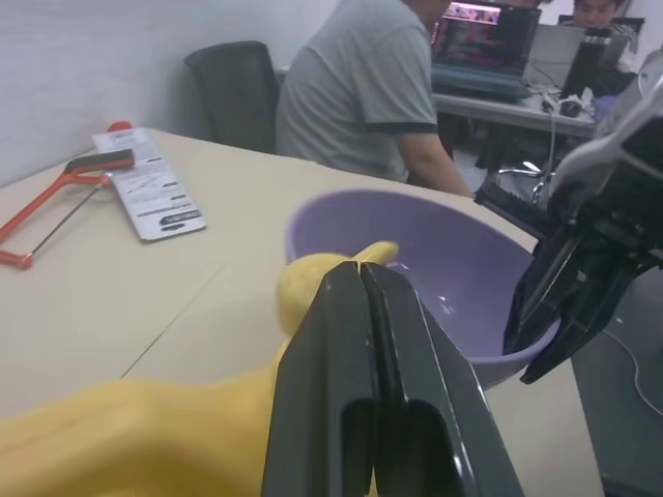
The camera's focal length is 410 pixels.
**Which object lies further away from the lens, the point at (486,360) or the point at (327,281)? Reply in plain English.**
Looks like the point at (486,360).

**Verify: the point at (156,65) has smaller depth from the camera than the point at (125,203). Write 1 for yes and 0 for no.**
0

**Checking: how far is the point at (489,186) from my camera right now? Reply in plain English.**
Somewhere near 0.264 meters.

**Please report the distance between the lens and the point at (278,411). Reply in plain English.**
Its depth is about 0.062 meters.

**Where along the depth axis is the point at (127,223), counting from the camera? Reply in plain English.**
Depth: 0.526 meters.

